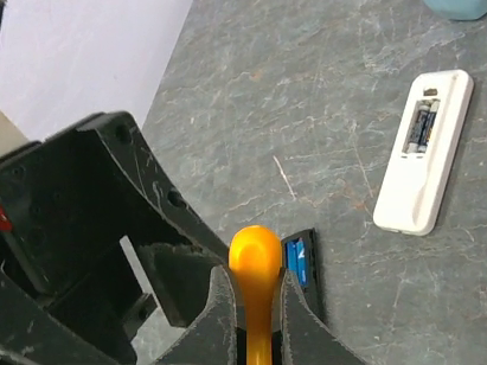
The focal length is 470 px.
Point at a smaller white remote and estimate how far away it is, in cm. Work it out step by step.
Location: (431, 122)
Opposite edges: (400, 231), (446, 71)
Span in pixels = √((446 − 400)² + (231 − 71)²) = 166 px
Actual span ≈ 12.9 cm
Distance from the camera = focal length × actual span / span in pixels = 470 × 12.9 / 166 = 36.5 cm
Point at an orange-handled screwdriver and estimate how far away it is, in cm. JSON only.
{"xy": [255, 261], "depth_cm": 13.9}
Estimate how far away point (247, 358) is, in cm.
14.2
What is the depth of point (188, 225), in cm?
18.4
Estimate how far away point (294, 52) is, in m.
0.533
